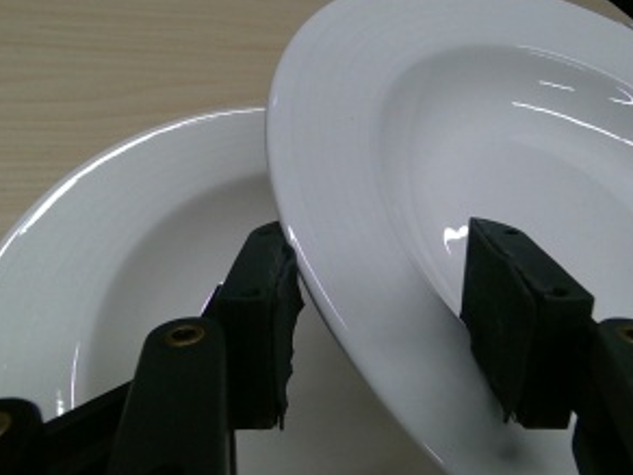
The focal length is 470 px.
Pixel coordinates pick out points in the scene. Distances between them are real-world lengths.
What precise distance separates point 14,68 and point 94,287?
0.175 m

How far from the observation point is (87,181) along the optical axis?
0.160 m

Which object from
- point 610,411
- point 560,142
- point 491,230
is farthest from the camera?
point 560,142

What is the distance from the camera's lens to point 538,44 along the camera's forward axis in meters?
0.180

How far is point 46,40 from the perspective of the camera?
272 millimetres

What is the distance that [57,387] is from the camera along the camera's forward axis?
125mm

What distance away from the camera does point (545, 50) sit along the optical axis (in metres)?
0.179

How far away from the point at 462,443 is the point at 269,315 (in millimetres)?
40

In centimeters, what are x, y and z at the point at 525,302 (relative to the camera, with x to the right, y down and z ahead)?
(3.3, 1.0, 7.2)

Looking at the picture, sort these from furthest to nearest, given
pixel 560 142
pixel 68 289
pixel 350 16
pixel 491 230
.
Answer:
pixel 560 142 → pixel 350 16 → pixel 68 289 → pixel 491 230

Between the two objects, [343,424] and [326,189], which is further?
[343,424]

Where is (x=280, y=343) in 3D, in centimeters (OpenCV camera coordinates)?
(-0.6, 1.8, 8.0)

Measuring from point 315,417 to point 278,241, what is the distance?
9.2cm

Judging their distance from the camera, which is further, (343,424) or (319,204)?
(343,424)

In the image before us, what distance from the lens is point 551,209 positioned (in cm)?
16.8

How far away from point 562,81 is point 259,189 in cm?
12.9

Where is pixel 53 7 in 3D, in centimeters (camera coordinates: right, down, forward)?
(-15.9, -13.9, 29.3)

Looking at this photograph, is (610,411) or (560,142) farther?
(560,142)

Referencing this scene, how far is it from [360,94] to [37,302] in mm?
108

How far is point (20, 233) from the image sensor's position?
0.143 m

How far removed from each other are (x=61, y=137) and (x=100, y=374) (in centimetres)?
13.9

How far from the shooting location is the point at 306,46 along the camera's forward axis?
0.138m

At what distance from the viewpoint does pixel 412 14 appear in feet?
0.556
